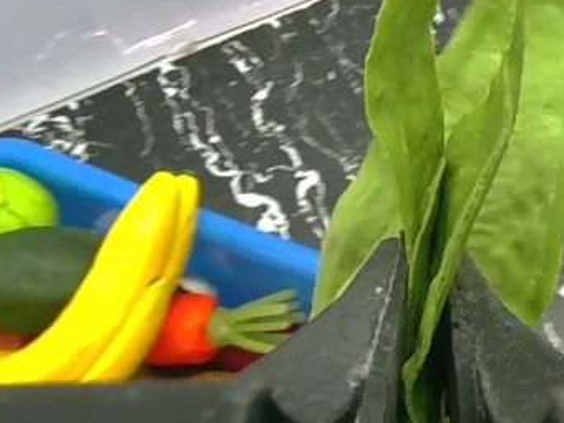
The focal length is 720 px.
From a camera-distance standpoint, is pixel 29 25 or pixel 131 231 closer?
pixel 131 231

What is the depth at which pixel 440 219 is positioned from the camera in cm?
13.2

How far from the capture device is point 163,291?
38.3 centimetres

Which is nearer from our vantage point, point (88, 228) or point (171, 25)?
point (88, 228)

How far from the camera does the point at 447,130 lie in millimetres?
142

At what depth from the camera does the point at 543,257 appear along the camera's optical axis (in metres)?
0.178

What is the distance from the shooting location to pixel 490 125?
12.6 cm

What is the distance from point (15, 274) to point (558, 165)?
0.312 metres

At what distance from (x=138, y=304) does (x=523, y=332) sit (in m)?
0.299

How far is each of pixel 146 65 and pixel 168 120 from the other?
7.0cm

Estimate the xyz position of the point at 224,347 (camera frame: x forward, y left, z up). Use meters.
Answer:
(0.444, 0.031, -0.080)

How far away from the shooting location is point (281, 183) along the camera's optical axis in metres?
0.584

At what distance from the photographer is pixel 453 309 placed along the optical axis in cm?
10.5

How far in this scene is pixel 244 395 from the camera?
0.040 metres

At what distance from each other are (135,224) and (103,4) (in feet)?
1.081

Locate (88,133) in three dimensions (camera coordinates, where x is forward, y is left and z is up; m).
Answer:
(0.646, 0.157, 0.067)

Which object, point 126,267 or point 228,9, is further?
point 228,9
